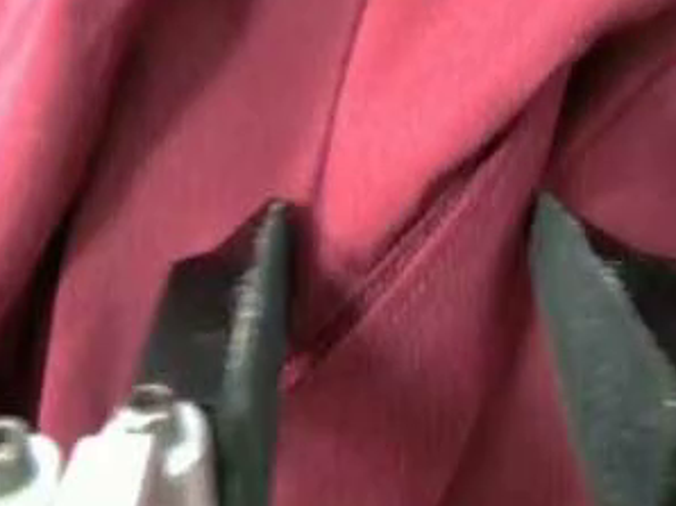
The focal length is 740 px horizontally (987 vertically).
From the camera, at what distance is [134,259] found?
135 mm

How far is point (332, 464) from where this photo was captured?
128 millimetres

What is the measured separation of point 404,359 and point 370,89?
34mm

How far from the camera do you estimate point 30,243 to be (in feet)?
0.435

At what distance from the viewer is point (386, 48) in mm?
119

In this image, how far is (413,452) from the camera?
12.7 centimetres

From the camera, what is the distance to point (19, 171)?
126mm

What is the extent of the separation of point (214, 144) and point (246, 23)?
1.7 cm

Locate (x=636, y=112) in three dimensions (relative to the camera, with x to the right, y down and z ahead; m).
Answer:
(0.050, -0.018, 0.122)

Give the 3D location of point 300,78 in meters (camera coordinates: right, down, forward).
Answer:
(-0.006, -0.023, 0.128)

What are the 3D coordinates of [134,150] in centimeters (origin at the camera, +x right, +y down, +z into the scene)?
(-3.7, -1.4, 13.5)

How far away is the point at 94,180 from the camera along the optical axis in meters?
0.137

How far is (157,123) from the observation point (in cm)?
13.4

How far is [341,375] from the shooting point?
0.123m

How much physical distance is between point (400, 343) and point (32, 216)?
0.219 ft

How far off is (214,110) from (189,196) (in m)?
0.013
